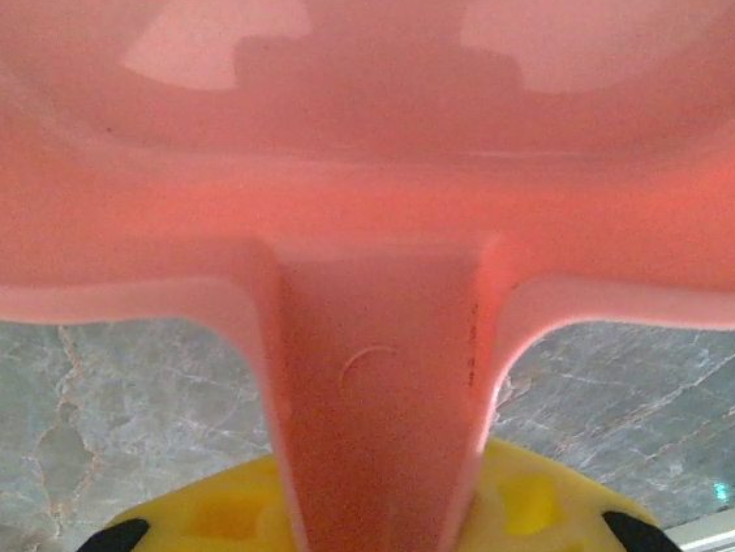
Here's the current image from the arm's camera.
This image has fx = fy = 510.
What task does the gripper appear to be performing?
Grasping an item by its handle
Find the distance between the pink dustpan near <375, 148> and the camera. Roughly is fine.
about 0.08 meters
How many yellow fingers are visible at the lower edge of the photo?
There are two yellow fingers visible.
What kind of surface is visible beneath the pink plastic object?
A grey, veined, marble-like surface
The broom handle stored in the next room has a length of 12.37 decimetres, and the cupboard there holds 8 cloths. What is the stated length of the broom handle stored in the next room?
12.37 decimetres
